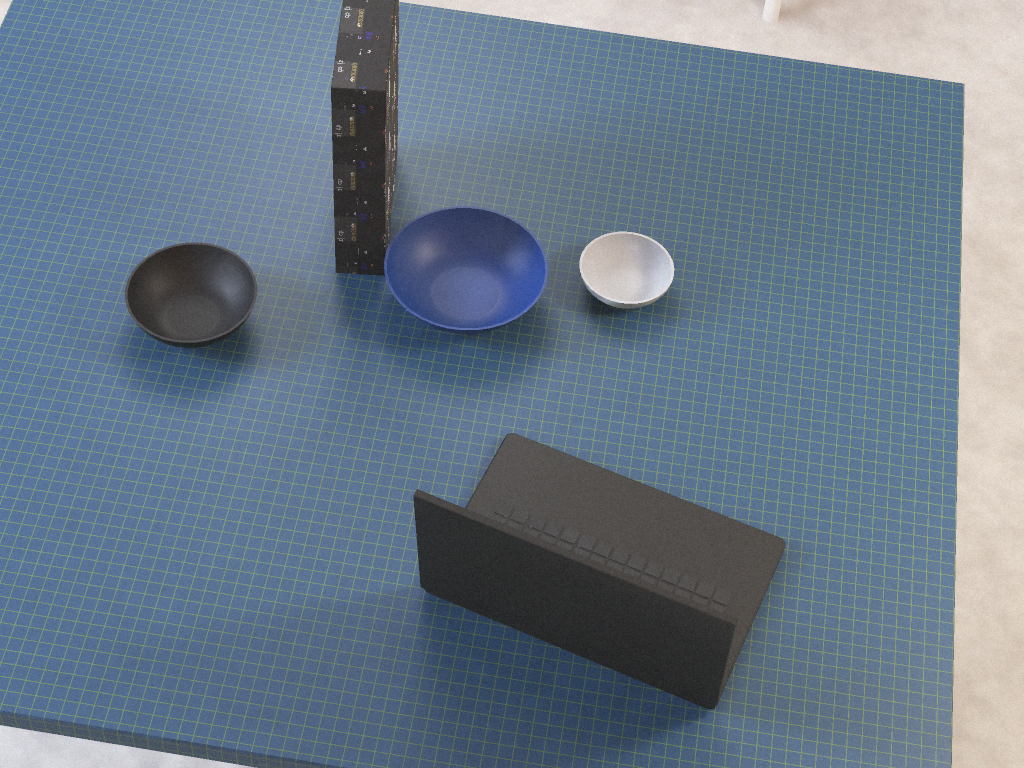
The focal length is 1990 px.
Less than 10 ft from the camera: is that where the box at (364, 133) is? (Y/N)
Y.
Less than 8.7 ft from the camera: is that where the laptop at (589, 590) is? (Y/N)
Y.
Less than 10 ft from the camera: is that where the bowl at (626, 269) is? (Y/N)
Y.
